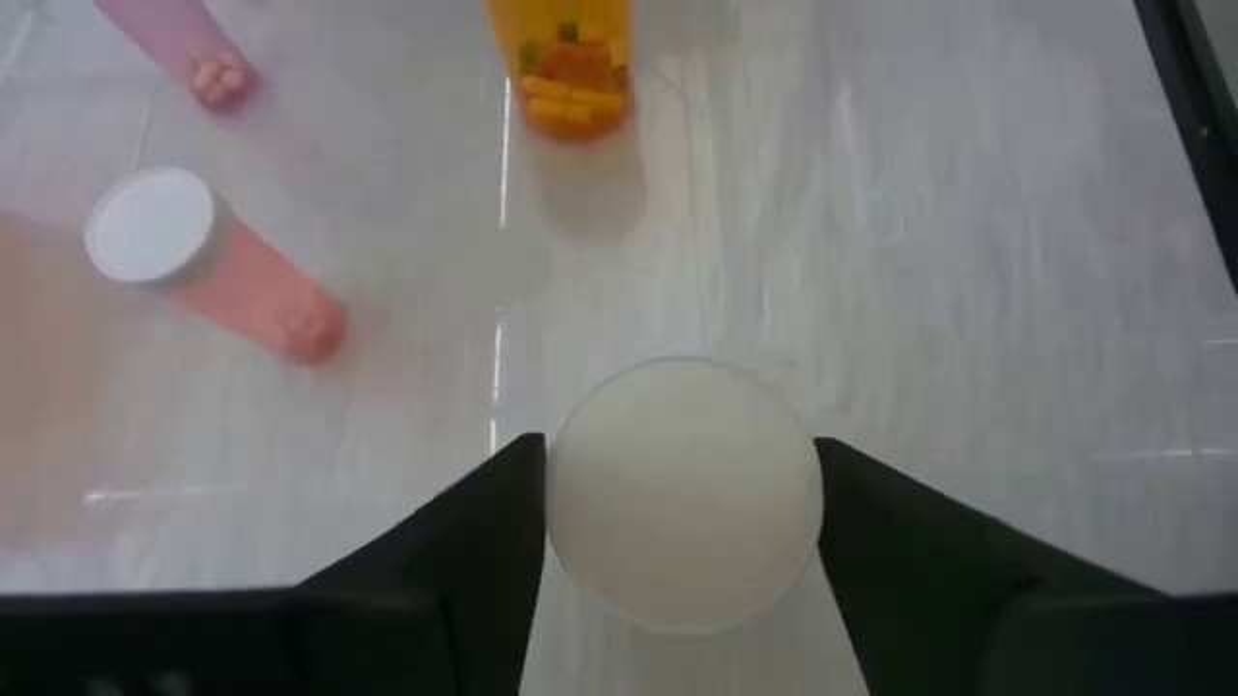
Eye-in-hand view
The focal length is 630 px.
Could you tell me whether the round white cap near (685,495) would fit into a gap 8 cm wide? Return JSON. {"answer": true}
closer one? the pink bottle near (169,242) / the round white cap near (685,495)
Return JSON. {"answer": "round white cap"}
